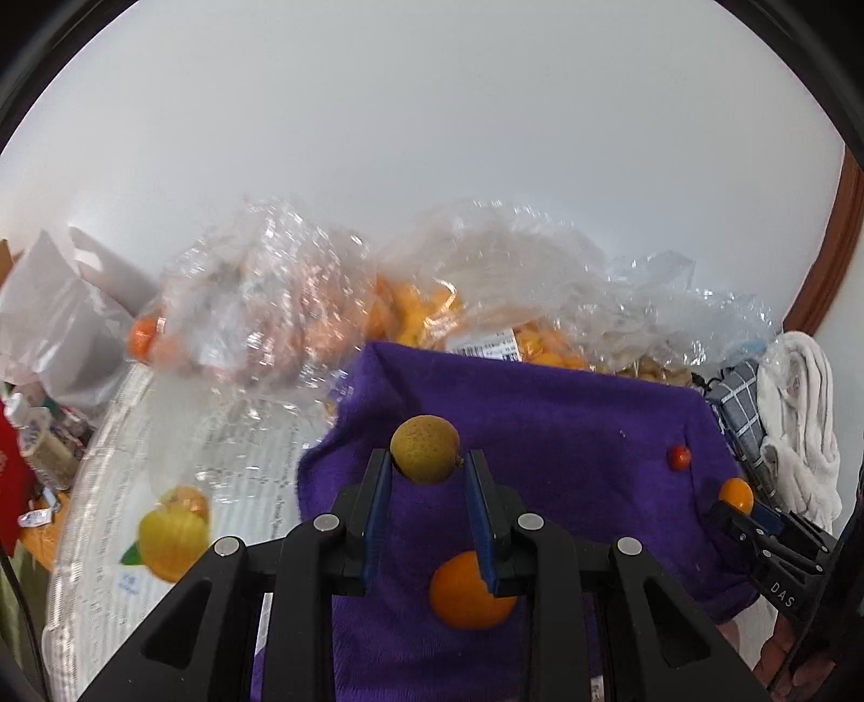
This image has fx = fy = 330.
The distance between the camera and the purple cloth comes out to 23.3 cm.
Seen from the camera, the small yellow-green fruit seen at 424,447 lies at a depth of 11.5 cm.
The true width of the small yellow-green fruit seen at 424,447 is 2.5 cm.
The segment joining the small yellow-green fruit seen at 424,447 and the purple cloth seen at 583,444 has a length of 17.1 cm.
